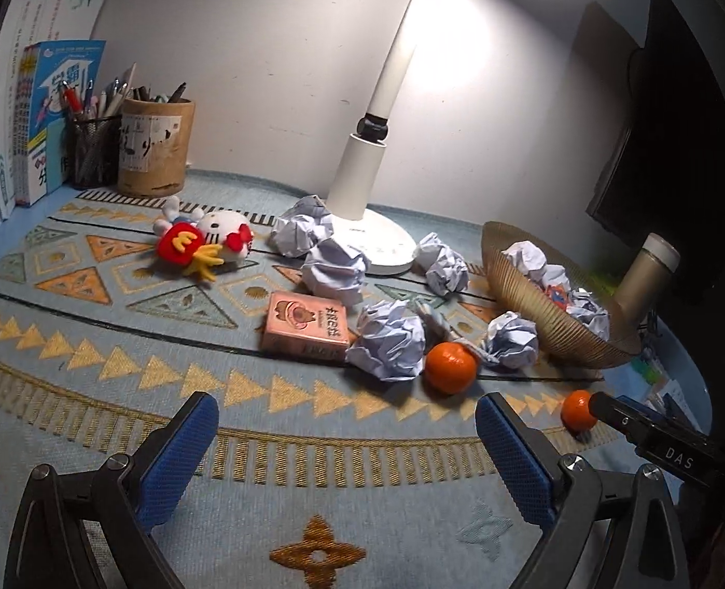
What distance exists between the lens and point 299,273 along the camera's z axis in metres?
0.288

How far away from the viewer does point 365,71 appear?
0.343 m

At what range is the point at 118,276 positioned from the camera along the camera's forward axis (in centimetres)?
20.1

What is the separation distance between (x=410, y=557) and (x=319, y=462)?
0.073m

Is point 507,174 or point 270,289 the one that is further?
point 507,174

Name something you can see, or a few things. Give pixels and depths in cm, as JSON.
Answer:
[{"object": "pink card box", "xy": [306, 327], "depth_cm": 20.4}, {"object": "plush toy", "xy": [206, 245], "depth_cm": 23.0}]

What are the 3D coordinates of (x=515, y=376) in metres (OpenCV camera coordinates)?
(0.145, 0.076, 0.270)

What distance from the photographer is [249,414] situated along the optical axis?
0.526ft

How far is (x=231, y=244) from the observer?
237 millimetres

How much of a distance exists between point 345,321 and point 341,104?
30.8 centimetres

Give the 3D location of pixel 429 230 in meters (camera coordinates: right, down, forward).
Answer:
(0.104, -0.100, 0.484)

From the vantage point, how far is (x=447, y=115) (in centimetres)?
39.2

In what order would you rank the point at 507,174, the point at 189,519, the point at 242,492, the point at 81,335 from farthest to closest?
the point at 507,174 → the point at 81,335 → the point at 242,492 → the point at 189,519

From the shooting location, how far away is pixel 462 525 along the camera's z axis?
14.0cm

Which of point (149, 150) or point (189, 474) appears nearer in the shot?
point (189, 474)

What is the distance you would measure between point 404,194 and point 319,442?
0.387 m

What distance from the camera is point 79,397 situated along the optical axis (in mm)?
118

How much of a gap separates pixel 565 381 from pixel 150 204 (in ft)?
1.680
